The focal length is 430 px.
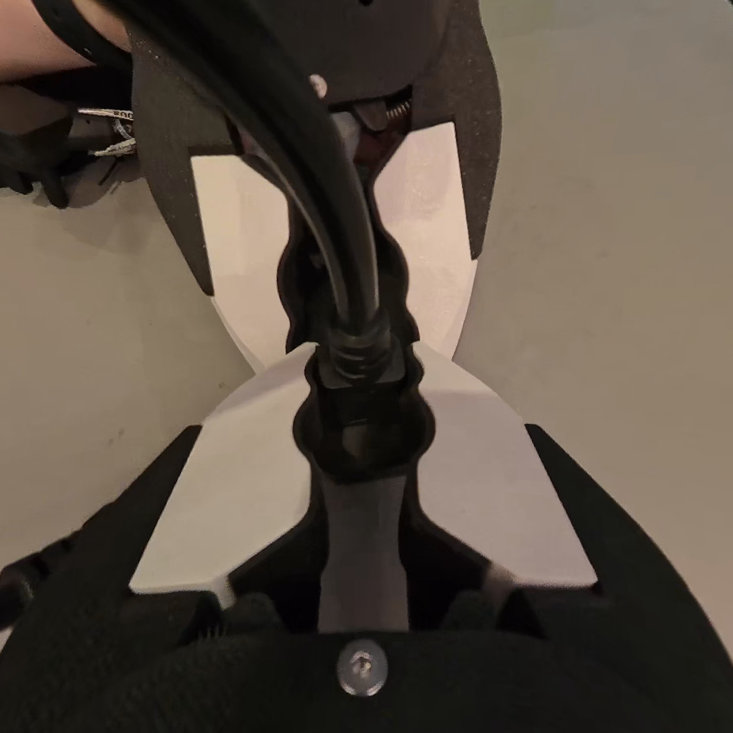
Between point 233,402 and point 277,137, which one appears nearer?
point 277,137

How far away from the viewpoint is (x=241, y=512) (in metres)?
0.07

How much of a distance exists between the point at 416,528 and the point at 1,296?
0.22 meters

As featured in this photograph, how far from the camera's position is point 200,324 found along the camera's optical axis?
0.609 ft

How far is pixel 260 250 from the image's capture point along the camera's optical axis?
129 millimetres

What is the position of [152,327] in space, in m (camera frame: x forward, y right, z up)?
(0.185, -0.093, 0.017)

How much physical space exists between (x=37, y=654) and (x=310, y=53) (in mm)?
131

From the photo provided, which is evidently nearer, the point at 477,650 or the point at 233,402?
the point at 477,650

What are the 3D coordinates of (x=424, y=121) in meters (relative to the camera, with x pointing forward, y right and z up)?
(0.121, 0.016, 0.069)

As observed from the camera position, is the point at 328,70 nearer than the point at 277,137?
No

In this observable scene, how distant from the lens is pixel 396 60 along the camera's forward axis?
4.32 inches

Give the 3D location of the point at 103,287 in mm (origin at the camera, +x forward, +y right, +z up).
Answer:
(194, -119, 36)

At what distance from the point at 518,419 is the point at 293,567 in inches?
2.22

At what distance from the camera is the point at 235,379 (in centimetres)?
17.5

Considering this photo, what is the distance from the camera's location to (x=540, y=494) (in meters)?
0.08

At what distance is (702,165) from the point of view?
218mm

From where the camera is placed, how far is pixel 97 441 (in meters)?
0.17

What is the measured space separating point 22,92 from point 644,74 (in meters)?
0.32

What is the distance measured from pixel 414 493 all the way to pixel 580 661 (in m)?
0.03

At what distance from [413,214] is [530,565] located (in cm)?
10.1

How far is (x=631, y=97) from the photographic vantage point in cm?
23.9
